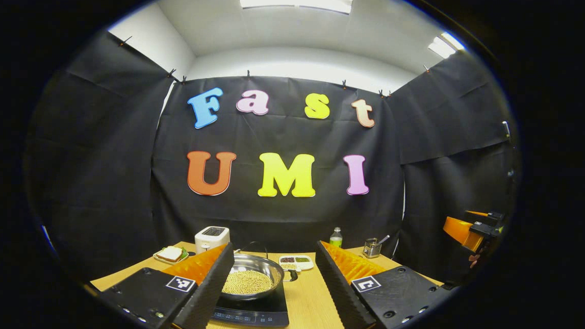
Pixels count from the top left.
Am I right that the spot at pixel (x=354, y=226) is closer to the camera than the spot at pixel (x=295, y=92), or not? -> yes
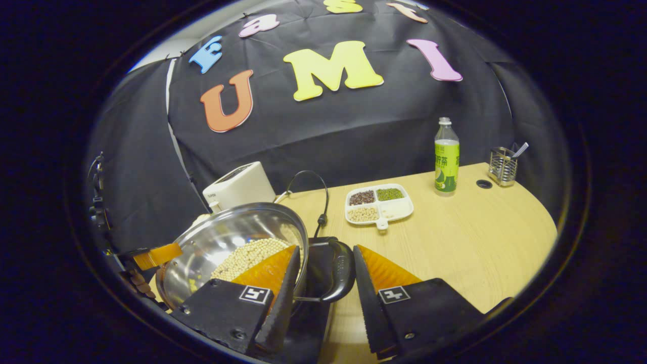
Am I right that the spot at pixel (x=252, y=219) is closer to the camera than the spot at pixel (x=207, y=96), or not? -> yes
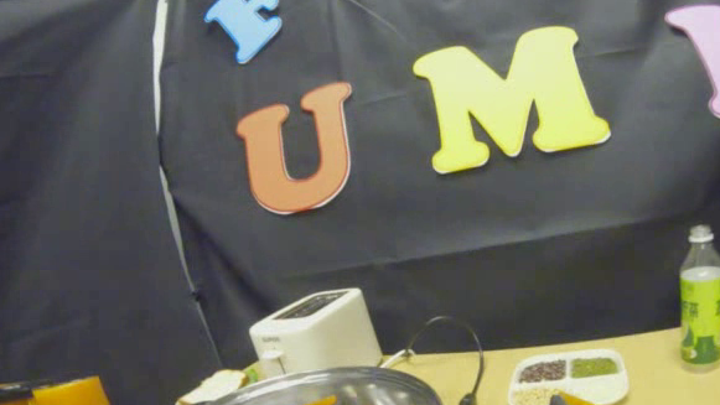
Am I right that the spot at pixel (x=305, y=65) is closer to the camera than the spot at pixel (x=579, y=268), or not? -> no
